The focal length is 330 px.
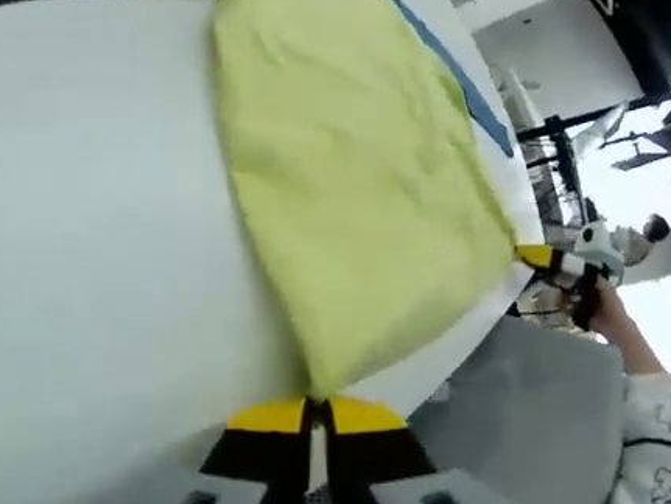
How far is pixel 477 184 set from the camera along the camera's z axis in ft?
1.126

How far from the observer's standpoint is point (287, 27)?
6.57 inches

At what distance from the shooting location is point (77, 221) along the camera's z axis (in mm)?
83

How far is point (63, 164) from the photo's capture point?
81 mm

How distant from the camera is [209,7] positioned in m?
0.135

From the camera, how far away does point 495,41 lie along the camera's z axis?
3.854m

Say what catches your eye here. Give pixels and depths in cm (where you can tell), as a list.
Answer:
- white table (22,283)
- yellow garment (349,159): 18.1 cm

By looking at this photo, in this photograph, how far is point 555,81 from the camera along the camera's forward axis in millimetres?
3500

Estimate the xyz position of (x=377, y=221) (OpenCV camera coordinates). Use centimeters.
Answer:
(2.3, -1.7, 18.2)

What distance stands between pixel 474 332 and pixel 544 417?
0.394ft

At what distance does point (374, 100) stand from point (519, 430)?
0.311 metres

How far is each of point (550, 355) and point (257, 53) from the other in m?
0.393

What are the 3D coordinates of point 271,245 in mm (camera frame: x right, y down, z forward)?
(-26, -3, 133)

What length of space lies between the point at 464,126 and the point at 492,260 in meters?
0.167

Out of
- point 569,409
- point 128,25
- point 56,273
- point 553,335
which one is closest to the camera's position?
point 56,273

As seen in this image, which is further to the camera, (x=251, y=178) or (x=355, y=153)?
(x=355, y=153)

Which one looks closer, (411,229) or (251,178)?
(251,178)

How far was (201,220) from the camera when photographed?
117 mm
